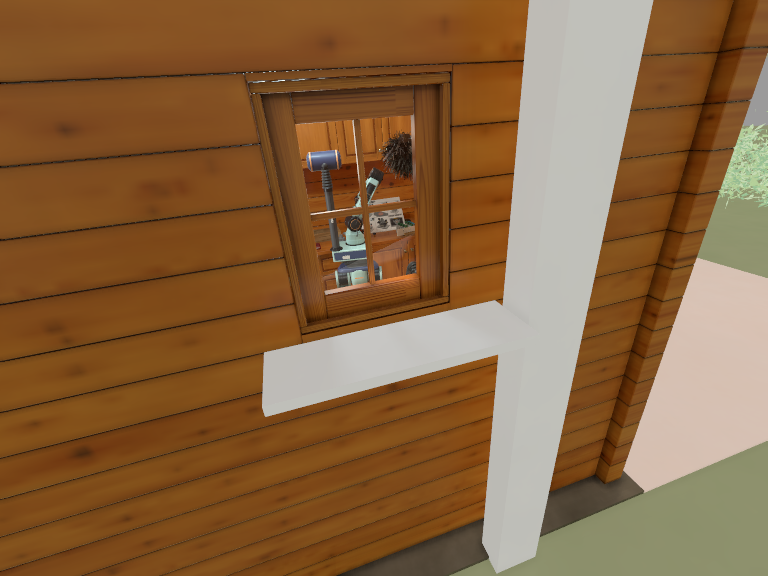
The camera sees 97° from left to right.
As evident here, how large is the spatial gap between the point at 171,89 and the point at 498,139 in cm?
76.8

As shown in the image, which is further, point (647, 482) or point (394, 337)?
point (647, 482)

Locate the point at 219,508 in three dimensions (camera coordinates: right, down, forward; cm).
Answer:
(-55.7, 74.6, 114.6)

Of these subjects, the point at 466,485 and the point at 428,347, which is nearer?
the point at 428,347

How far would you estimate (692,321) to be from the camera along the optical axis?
119.05 inches

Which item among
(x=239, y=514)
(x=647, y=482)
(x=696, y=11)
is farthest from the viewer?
(x=647, y=482)

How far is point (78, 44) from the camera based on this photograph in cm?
61.0

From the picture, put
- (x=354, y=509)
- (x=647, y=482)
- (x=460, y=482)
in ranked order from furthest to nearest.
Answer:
(x=647, y=482) → (x=460, y=482) → (x=354, y=509)

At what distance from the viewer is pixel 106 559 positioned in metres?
1.093

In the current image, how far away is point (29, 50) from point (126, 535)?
131.3cm

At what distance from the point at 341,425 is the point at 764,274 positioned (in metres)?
5.090

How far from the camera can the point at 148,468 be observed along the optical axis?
3.293 feet

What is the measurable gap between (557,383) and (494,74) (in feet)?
2.967

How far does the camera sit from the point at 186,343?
0.886 meters

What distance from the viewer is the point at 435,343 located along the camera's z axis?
0.866 meters

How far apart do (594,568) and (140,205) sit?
2141 mm

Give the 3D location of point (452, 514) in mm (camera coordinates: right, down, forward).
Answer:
(319, 1054, 1576)

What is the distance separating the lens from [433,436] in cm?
131.8

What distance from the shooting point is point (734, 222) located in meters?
5.338

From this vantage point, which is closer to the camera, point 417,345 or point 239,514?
point 417,345

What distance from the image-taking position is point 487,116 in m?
0.878

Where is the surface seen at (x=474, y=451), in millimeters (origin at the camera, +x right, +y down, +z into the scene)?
(383, 691, 1432)

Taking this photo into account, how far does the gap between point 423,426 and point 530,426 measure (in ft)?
1.236
